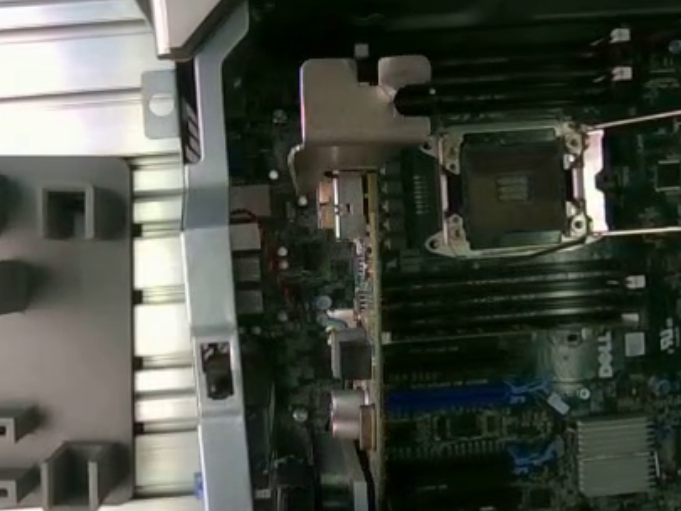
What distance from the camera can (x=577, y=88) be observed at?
38.3 centimetres

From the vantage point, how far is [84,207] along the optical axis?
369 millimetres

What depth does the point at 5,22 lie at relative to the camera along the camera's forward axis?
15.08 inches

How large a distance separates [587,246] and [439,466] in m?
0.153

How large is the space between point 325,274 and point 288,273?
0.069 feet

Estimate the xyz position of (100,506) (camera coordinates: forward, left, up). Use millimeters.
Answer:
(350, 132, -138)

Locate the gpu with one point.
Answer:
(372, 382)

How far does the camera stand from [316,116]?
0.442 feet

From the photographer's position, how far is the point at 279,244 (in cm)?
37.3

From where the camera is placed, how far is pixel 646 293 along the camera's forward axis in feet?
1.271

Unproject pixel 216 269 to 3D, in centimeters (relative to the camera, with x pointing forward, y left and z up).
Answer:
(22.5, 4.3, -0.5)

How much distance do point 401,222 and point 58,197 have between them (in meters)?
0.188

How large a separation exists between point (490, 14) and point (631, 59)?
3.23 inches

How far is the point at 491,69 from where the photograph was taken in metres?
0.380

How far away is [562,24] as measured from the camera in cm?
38.1
